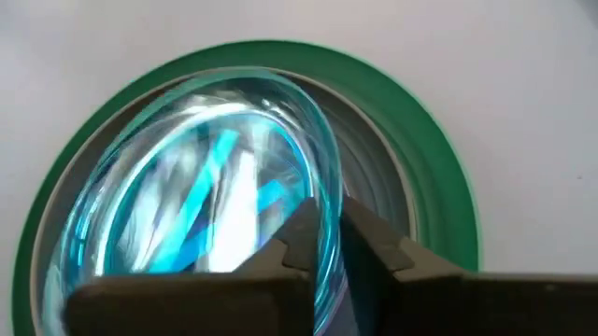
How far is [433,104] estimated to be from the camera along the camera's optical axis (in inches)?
9.26

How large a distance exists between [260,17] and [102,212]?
8.87 inches

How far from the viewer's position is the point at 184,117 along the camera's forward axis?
7.77 inches

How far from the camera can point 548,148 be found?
0.212m

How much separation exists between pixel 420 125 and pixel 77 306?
199 mm

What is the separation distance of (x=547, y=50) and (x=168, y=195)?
314mm

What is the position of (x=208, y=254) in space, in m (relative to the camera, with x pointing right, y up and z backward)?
(-0.050, -0.049, -0.171)

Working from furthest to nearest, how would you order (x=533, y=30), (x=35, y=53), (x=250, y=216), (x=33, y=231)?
(x=35, y=53) > (x=533, y=30) > (x=33, y=231) > (x=250, y=216)

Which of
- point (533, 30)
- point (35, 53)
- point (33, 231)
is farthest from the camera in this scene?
point (35, 53)

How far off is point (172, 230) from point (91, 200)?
0.183 ft

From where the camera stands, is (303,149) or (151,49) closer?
(303,149)

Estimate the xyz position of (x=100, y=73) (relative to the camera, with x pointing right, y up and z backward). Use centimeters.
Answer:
(-18.5, 8.9, -28.3)

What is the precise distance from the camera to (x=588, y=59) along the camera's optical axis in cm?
24.2

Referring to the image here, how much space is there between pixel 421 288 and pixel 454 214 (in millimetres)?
135

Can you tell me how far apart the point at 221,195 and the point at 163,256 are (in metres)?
0.047

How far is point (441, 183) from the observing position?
0.178 meters

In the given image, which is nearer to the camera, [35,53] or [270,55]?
[270,55]

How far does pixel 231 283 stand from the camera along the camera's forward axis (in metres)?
0.036

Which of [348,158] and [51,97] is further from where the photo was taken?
[51,97]

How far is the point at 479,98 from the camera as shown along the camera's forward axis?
23.5 centimetres

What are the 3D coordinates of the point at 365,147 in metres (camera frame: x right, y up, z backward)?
(0.043, 0.013, -0.188)

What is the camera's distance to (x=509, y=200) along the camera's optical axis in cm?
19.8

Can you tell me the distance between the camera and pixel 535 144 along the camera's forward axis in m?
0.214
